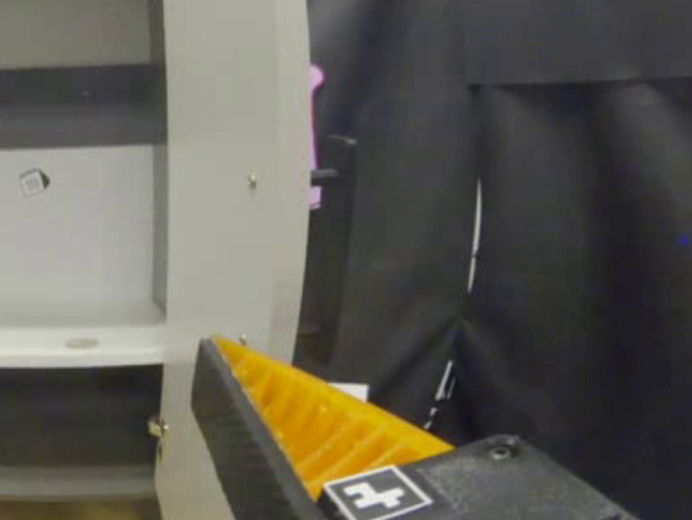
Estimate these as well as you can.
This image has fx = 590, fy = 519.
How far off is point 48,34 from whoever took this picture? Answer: Roughly 64.5 cm
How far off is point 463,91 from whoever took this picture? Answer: Roughly 125.5 cm
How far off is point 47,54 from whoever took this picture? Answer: Roughly 65.5 cm
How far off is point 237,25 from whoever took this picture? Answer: Roughly 25.8 cm
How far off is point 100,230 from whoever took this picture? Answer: Roughly 78.0 cm
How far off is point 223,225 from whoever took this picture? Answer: Roughly 33.0 cm
